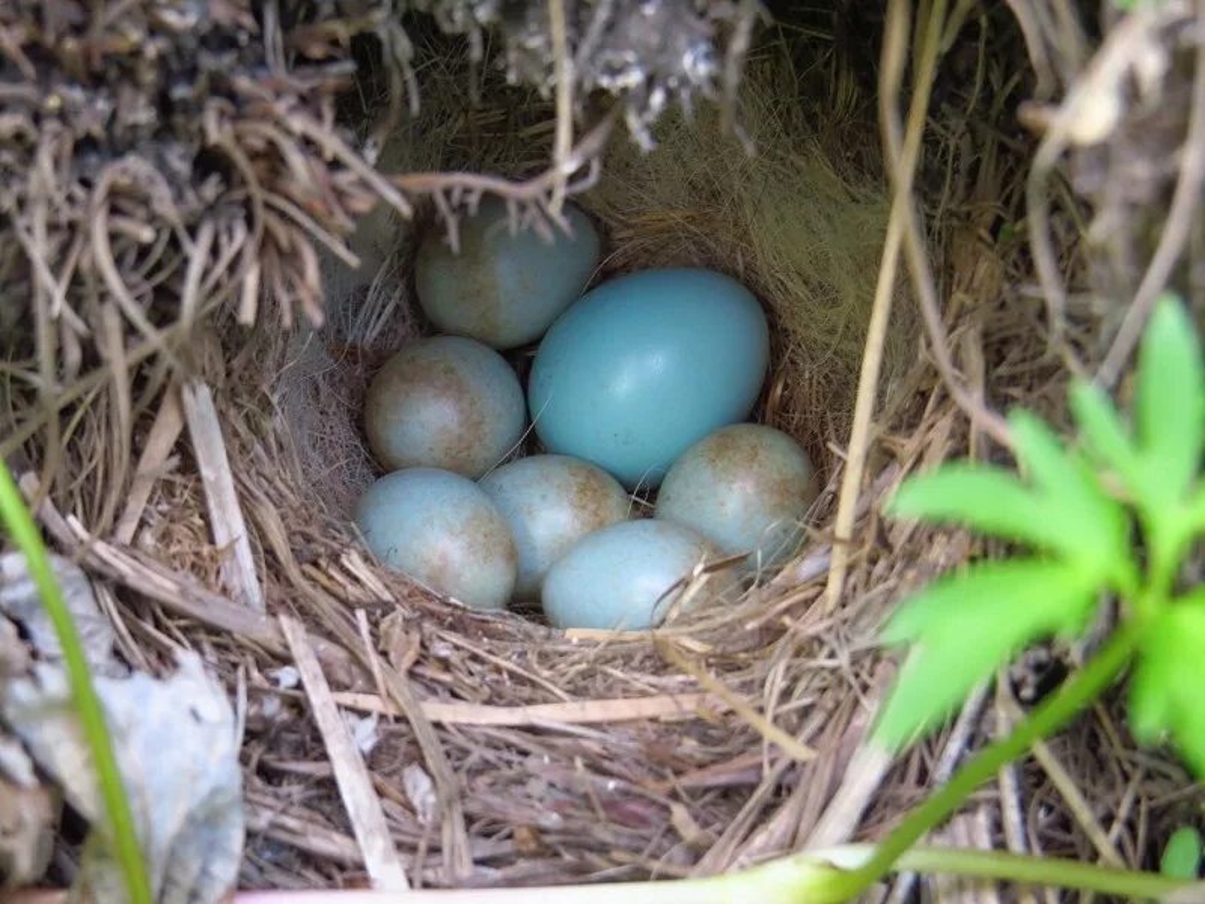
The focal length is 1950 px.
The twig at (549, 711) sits 157 millimetres from the camera.
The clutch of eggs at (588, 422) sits 198 millimetres from the camera.
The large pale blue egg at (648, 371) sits 195 millimetres from the camera.
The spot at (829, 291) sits 196 millimetres from the camera.
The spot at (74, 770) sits 131 millimetres from the camera.
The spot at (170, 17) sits 133 millimetres from the camera.
